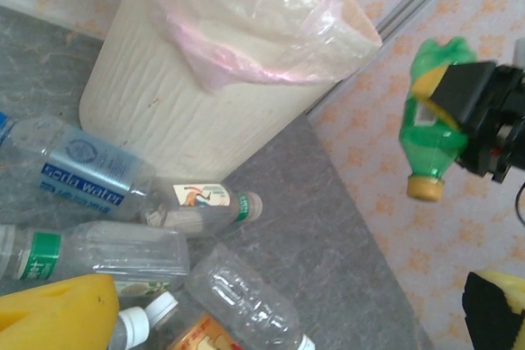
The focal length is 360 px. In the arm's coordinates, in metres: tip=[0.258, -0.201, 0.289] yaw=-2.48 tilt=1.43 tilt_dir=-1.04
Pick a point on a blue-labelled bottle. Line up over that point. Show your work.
Blue-labelled bottle: at (86, 168)
Where the gripper would land: below the picture
Offset right in the picture ≈ -0.064 m
Offset up in the picture ≈ 0.206 m
Picture right, in the arm's axes = (cos(yaw), sin(yaw)) = (cos(-2.48), sin(-2.48)) = (-0.789, -0.614)
Picture up, in the arm's axes = (-sin(yaw), cos(yaw)) = (0.614, -0.789)
Move = offset right × picture right + offset up × picture up = -0.064 × (-0.789, -0.614) + 0.206 × (0.614, -0.789) = (0.177, -0.123) m
Target = tip + move = (0.258, -0.201) + (0.177, -0.123) = (0.435, -0.324) m
Length of the move = √(0.177² + (-0.123)²) = 0.216 m
Lined up to begin with (within 0.02 m)? 0.216 ≥ 0.02, so no
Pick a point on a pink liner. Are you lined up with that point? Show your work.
Pink liner: at (225, 50)
Where the gripper would land: below the picture
Offset right in the picture ≈ -0.026 m
Offset up in the picture ≈ 0.241 m
Picture right, in the arm's axes = (cos(yaw), sin(yaw)) = (cos(-2.48), sin(-2.48)) = (-0.789, -0.614)
Picture up, in the arm's axes = (-sin(yaw), cos(yaw)) = (0.614, -0.789)
Move = offset right × picture right + offset up × picture up = -0.026 × (-0.789, -0.614) + 0.241 × (0.614, -0.789) = (0.168, -0.174) m
Target = tip + move = (0.258, -0.201) + (0.168, -0.174) = (0.426, -0.375) m
Length of the move = √(0.168² + (-0.174)²) = 0.242 m
Lined up (within 0.02 m)? 0.242 ≥ 0.02, so no
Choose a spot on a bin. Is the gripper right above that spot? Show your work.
Bin: at (161, 96)
Where the gripper would land: below the picture
Offset right in the picture ≈ -0.045 m
Offset up in the picture ≈ 0.258 m
Picture right, in the arm's axes = (cos(yaw), sin(yaw)) = (cos(-2.48), sin(-2.48)) = (-0.789, -0.614)
Picture up, in the arm's axes = (-sin(yaw), cos(yaw)) = (0.614, -0.789)
Move = offset right × picture right + offset up × picture up = -0.045 × (-0.789, -0.614) + 0.258 × (0.614, -0.789) = (0.194, -0.176) m
Target = tip + move = (0.258, -0.201) + (0.194, -0.176) = (0.452, -0.377) m
Length of the move = √(0.194² + (-0.176)²) = 0.262 m
Lined up (within 0.02 m)? 0.262 ≥ 0.02, so no
